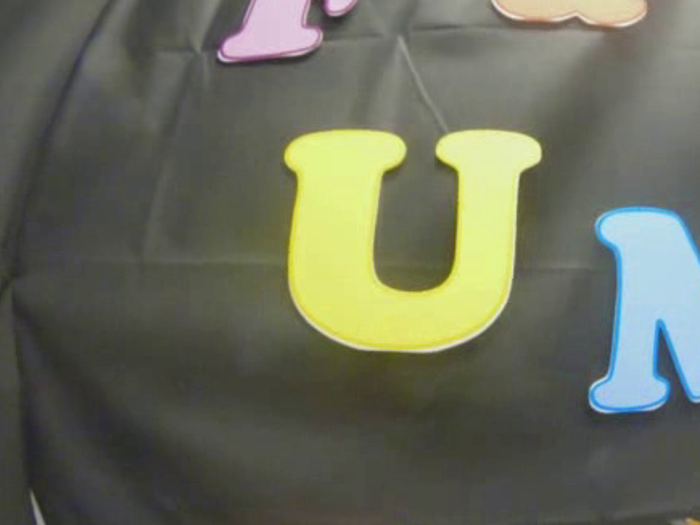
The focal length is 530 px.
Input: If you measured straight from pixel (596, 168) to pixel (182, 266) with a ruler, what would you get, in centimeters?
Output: 62 cm
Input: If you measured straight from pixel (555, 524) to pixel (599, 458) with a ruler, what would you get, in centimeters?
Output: 13 cm
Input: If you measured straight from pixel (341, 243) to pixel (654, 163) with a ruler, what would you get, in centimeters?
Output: 46 cm
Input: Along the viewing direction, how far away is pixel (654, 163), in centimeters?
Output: 63 cm
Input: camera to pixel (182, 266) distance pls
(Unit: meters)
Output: 0.75 m
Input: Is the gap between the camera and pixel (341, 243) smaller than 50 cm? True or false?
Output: false
